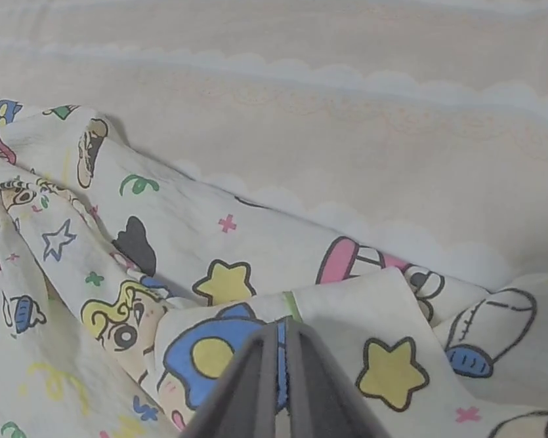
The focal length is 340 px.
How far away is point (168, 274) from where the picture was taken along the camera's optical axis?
142mm

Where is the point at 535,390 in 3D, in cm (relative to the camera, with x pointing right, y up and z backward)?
(7.4, -5.3, -8.1)

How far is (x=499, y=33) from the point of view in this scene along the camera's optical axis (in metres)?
0.142

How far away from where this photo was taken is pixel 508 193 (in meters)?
0.121

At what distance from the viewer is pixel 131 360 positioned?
4.85 inches

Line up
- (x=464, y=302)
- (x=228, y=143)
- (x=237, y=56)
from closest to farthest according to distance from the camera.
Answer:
(x=464, y=302) < (x=228, y=143) < (x=237, y=56)

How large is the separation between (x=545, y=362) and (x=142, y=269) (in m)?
0.154

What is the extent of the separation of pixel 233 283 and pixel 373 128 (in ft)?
0.301

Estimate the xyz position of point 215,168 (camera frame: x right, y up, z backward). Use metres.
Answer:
(-0.030, 0.025, -0.169)

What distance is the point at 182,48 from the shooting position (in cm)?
21.5

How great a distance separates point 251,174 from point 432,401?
11.8cm

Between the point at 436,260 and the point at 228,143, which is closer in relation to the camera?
the point at 436,260

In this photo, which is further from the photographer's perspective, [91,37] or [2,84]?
[2,84]

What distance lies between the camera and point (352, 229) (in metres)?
0.138

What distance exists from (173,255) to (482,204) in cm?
12.9

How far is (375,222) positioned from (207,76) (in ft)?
0.446

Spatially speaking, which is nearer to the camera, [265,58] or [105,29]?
[265,58]

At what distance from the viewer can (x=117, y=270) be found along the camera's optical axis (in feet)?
0.464

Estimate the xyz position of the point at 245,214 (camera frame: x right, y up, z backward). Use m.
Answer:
(-0.012, 0.002, -0.147)

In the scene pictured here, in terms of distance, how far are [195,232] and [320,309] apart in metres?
0.069

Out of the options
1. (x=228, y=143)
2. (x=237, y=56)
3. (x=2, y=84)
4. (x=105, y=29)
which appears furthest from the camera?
(x=2, y=84)

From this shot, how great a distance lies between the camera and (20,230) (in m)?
0.178

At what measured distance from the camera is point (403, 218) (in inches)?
5.21
